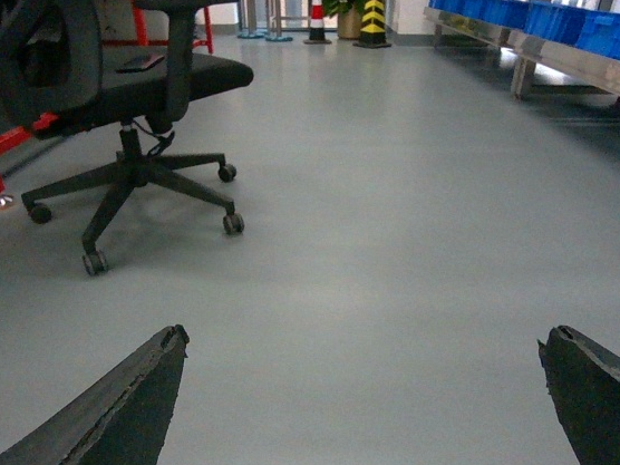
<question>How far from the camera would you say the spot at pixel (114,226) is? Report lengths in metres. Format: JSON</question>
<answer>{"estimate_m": 1.313}</answer>
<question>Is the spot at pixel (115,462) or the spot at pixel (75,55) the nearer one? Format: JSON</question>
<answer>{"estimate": "spot at pixel (115,462)"}</answer>
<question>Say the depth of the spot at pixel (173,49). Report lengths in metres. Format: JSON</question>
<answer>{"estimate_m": 1.019}</answer>
